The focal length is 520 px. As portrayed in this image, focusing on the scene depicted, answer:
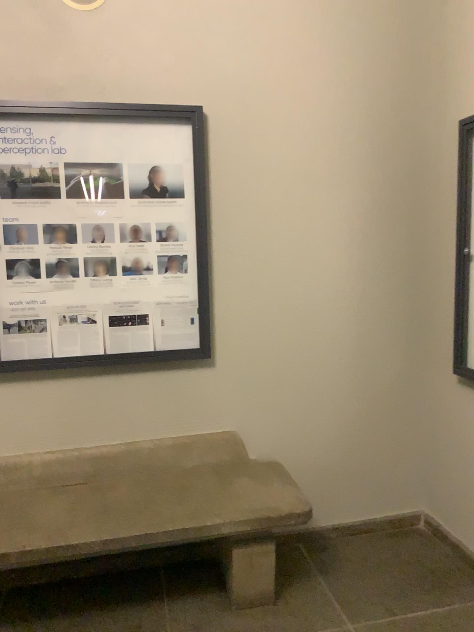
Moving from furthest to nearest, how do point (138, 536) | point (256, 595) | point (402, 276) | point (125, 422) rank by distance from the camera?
1. point (402, 276)
2. point (125, 422)
3. point (256, 595)
4. point (138, 536)

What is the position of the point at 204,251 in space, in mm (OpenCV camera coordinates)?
(-143, -264, 2414)

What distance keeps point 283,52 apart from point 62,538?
2.24 meters

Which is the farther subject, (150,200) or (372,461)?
(372,461)

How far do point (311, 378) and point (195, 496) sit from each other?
809 mm

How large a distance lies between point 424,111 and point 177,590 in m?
2.48

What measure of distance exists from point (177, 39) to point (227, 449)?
1.87 meters

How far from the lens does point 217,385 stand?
2.49 meters

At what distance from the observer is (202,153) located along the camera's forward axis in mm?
2367

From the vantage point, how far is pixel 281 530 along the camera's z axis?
6.76ft

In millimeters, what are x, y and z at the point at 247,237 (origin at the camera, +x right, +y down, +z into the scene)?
(51, -337, 2449)

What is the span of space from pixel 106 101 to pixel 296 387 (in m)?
1.58

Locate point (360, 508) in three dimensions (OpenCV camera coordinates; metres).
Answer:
(0.65, 1.04, 2.71)

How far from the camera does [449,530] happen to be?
8.34 feet

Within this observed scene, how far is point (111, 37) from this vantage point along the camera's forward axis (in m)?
2.23

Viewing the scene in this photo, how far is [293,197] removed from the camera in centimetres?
247

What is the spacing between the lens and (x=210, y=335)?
246cm

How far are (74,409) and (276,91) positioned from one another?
5.65 ft

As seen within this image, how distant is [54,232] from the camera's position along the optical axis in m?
2.27

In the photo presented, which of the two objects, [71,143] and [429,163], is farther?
[429,163]

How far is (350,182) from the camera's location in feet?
8.27

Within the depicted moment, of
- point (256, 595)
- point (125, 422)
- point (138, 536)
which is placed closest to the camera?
point (138, 536)

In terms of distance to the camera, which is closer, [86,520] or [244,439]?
[86,520]
